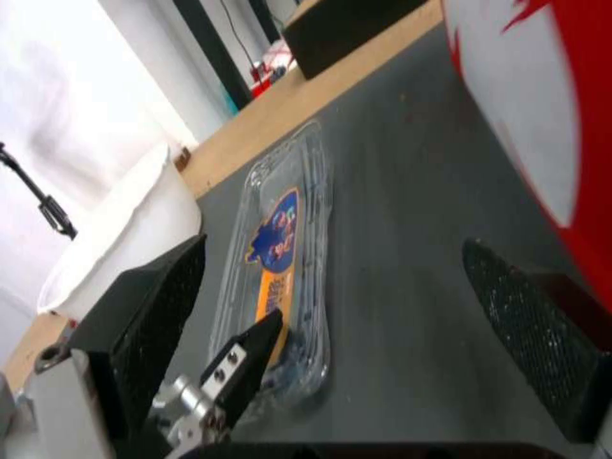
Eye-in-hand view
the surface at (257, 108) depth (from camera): 0.636 metres
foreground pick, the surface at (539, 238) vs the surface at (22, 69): the surface at (539, 238)
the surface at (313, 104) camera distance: 0.473 metres
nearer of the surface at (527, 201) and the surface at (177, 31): the surface at (527, 201)
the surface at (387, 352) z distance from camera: 0.191 metres
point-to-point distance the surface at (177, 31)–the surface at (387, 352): 0.816 metres
